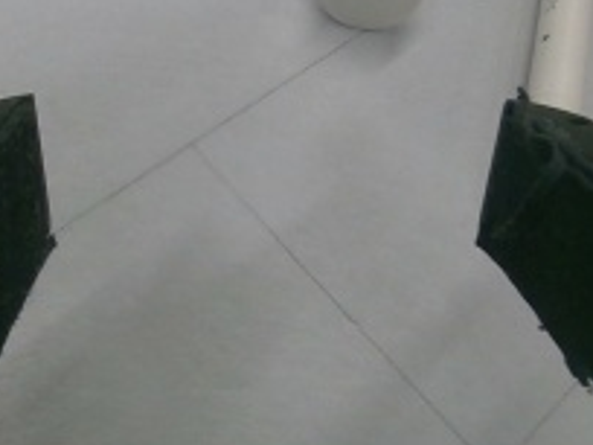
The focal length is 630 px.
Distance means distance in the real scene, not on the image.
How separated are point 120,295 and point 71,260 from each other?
0.043ft

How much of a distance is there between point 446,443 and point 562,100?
86 millimetres

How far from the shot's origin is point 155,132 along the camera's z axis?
145 millimetres

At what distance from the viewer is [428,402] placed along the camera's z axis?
0.128 m

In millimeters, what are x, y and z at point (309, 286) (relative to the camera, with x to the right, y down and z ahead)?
(2, 13, 135)

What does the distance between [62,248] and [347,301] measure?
61mm

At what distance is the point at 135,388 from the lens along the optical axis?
0.119 m

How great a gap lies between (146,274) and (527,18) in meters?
0.127

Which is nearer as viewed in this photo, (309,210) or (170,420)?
(170,420)

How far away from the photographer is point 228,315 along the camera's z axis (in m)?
0.128

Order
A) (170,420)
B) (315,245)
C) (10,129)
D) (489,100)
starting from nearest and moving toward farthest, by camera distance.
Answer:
(10,129), (170,420), (315,245), (489,100)

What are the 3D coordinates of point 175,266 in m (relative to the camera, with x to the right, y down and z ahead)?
(-0.026, 0.009, 0.131)

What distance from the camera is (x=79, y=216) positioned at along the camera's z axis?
13.2 centimetres

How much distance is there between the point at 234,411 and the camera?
4.74 inches

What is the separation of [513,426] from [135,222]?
0.086m

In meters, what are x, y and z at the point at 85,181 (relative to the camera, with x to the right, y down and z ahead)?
(-0.047, -0.009, 0.136)

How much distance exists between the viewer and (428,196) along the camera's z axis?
149 millimetres

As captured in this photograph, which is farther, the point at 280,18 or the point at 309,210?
the point at 280,18

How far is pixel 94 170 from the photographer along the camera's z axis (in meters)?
0.138

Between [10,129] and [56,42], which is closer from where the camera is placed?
[10,129]

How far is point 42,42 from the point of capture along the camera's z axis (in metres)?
0.151

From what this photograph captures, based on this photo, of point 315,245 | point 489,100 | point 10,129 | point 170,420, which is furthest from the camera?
point 489,100

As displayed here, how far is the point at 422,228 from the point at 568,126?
0.178 feet
